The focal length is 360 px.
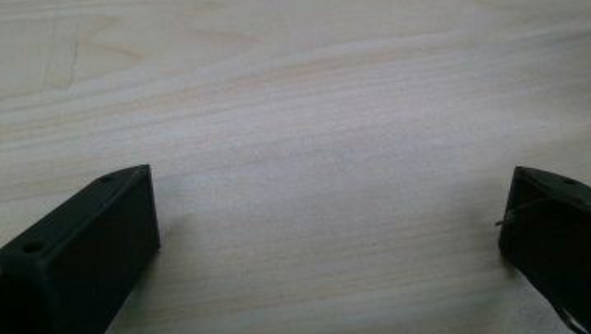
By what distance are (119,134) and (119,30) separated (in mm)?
46

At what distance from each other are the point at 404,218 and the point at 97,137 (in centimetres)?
10.0

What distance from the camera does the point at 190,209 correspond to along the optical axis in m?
0.106

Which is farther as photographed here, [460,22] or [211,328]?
[460,22]

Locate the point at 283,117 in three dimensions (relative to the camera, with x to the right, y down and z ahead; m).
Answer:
(-0.004, -0.016, 0.118)

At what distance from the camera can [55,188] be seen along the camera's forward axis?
109 millimetres

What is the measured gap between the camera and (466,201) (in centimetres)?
10.6

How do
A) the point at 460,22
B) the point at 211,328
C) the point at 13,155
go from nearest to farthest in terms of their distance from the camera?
the point at 211,328, the point at 13,155, the point at 460,22

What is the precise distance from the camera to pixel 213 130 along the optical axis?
116mm

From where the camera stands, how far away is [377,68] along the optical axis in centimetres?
12.6

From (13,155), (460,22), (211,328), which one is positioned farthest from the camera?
(460,22)

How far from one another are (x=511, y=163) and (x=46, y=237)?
12.2 centimetres

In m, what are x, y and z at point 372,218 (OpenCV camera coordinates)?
(0.023, 0.015, 0.104)

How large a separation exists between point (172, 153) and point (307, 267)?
0.180 ft

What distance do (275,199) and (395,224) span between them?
36 mm

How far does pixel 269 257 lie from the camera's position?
0.328 ft

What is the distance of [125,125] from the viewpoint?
0.385ft

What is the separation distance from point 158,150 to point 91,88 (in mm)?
37

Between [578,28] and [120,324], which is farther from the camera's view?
[578,28]

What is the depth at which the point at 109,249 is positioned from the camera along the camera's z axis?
71 mm

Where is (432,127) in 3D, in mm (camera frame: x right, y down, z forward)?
(45, -13, 116)

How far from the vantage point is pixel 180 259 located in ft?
0.328
